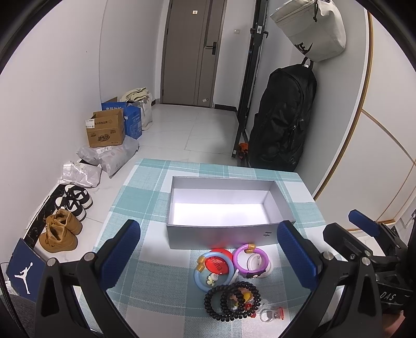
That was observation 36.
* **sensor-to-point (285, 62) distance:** 0.632 meters.
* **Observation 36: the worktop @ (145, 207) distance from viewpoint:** 0.270 meters.
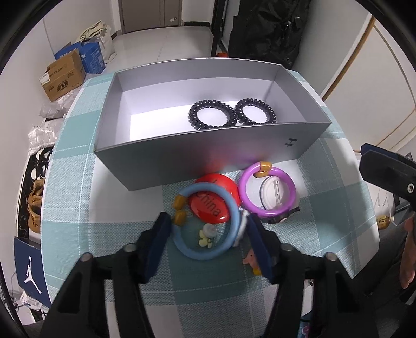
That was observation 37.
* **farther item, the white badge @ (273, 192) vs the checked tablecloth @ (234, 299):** The white badge.
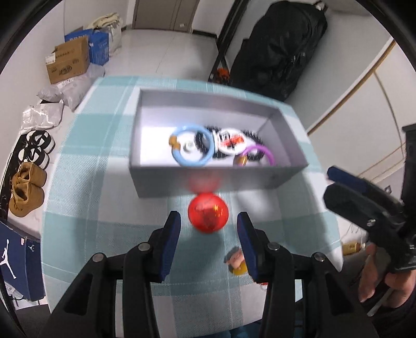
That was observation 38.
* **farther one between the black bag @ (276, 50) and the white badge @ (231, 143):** The black bag.
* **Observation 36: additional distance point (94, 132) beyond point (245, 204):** 0.556 meters.
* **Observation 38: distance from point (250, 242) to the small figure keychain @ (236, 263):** 0.070 meters.
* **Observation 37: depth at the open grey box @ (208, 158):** 0.113 meters.
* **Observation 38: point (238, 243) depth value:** 0.161 meters.
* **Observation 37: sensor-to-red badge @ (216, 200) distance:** 0.126 meters.
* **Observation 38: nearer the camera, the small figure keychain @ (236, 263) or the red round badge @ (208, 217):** The small figure keychain.
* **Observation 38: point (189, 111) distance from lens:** 0.182 meters.
